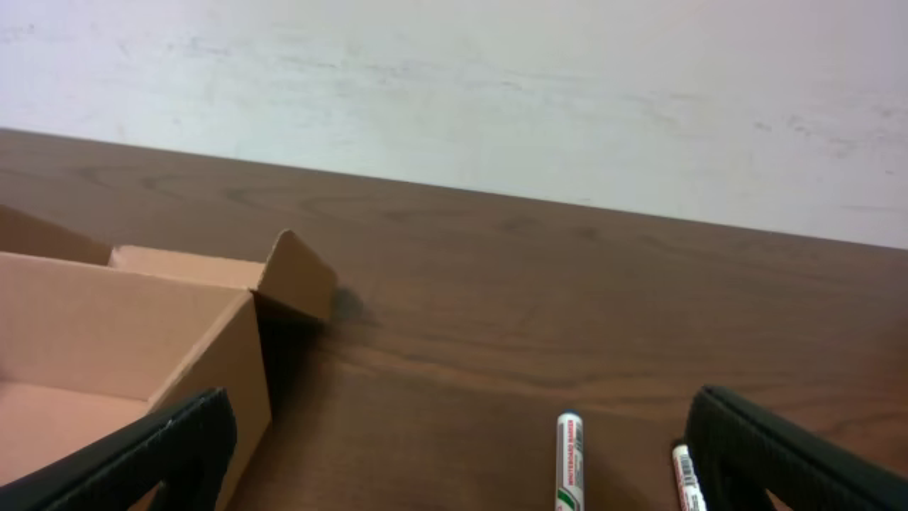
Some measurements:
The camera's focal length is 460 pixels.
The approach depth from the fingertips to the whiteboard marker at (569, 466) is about 115 millimeters.
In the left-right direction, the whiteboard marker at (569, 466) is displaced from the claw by 67 millimeters to the right.
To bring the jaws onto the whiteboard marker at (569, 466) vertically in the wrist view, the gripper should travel 146 millimeters down.
